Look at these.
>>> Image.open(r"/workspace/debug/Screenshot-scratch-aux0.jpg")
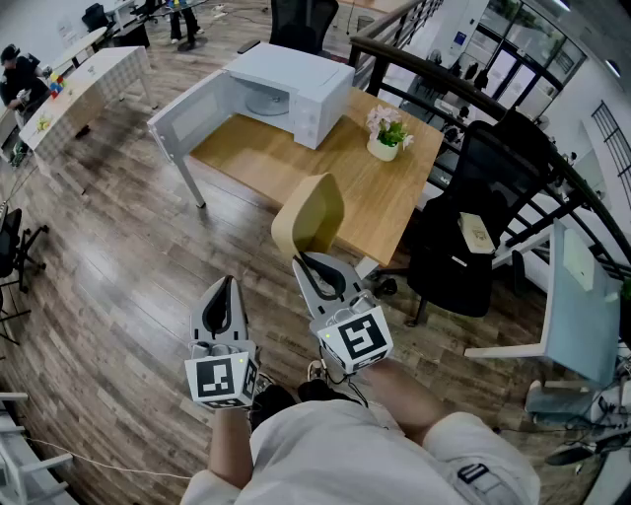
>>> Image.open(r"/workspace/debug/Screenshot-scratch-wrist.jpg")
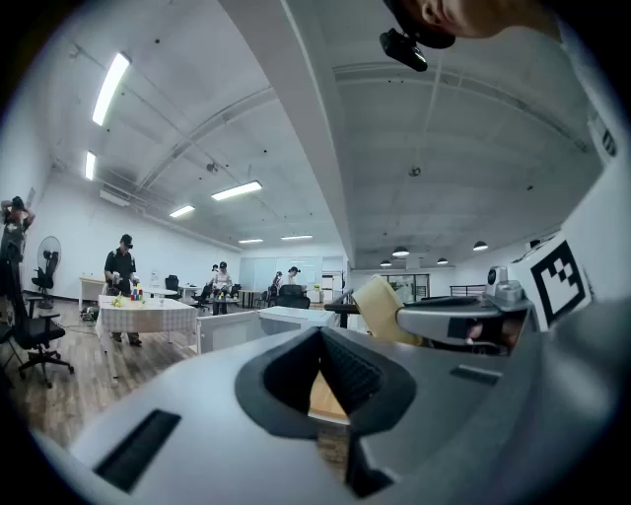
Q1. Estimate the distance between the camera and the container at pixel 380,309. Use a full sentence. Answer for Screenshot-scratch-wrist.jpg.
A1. Relative to the camera, the container at pixel 380,309 sits at a depth of 0.17 m.

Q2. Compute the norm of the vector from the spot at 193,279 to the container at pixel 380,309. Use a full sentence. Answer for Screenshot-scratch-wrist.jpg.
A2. The direct distance between the spot at 193,279 and the container at pixel 380,309 works out to 6.29 m.

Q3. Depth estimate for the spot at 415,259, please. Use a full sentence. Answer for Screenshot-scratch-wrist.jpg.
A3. The spot at 415,259 appears at a camera distance of 5.63 m.

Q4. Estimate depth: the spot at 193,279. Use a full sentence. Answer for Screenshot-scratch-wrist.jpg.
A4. The distance from the camera to the spot at 193,279 is 4.49 m.

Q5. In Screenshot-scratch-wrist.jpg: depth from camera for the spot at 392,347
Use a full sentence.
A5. In camera coordinates, the spot at 392,347 has a depth of 0.07 m.

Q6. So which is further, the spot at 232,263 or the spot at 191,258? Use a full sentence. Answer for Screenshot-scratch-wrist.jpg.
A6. For the spot at 232,263 versus the spot at 191,258, the deeper object is the spot at 232,263.

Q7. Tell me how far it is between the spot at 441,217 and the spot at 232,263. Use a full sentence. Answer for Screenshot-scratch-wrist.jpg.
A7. Going straight from the spot at 441,217 to the spot at 232,263 covers 8.22 m.

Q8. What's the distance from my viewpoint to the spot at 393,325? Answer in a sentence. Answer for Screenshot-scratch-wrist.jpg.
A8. The distance between the camera and the spot at 393,325 comes out to 0.16 m.

